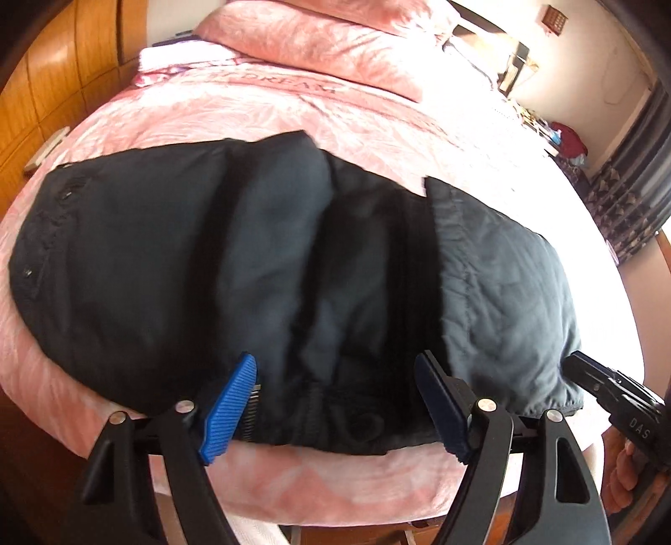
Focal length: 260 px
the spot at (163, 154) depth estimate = 169 millimeters
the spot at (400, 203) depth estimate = 201 millimeters
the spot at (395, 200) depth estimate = 204 millimeters
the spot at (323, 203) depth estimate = 203 millimeters
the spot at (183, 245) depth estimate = 153 millimeters
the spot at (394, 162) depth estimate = 309 millimeters
